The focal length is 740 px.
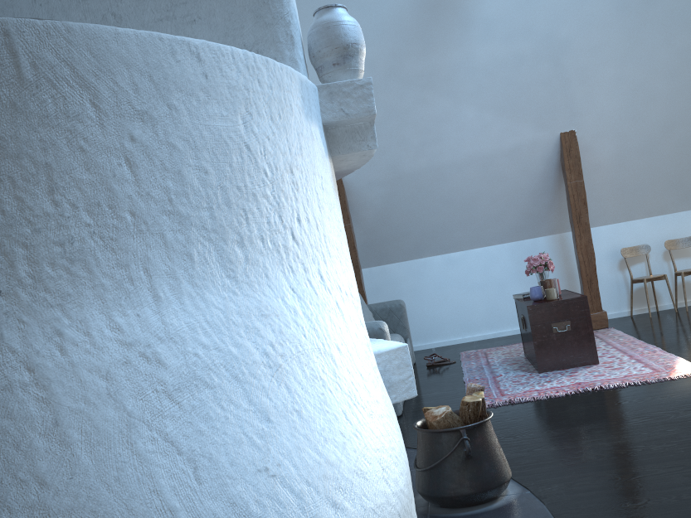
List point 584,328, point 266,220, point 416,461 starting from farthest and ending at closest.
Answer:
point 584,328 → point 416,461 → point 266,220

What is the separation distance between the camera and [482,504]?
2.79m

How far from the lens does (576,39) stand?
6193mm

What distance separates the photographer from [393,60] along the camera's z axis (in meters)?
6.29

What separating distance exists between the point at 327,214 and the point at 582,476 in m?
1.53

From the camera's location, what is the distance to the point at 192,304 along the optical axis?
1.64 meters

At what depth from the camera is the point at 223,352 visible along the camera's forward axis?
1604 millimetres

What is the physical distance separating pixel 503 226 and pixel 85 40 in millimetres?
6279

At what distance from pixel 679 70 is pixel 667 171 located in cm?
108

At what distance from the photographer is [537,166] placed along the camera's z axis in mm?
7008

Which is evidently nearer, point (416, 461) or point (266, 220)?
point (266, 220)

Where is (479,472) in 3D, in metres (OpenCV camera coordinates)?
(0.50, 0.81, 2.75)

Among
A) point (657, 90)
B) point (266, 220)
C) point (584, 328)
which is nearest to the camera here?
point (266, 220)

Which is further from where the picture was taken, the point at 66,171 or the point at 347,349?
the point at 347,349

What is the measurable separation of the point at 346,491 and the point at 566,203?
6.25 metres

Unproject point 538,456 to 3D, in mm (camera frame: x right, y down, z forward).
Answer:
(859, 878, 3249)

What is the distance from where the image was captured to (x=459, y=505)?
109 inches

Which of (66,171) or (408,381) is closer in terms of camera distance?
(66,171)

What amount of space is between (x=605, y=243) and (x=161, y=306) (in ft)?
21.8

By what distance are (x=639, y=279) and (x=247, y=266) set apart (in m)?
6.13

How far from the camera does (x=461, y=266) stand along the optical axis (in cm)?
768

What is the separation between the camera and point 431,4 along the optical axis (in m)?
5.99

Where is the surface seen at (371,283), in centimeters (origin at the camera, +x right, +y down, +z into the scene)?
(27, 26, 781)
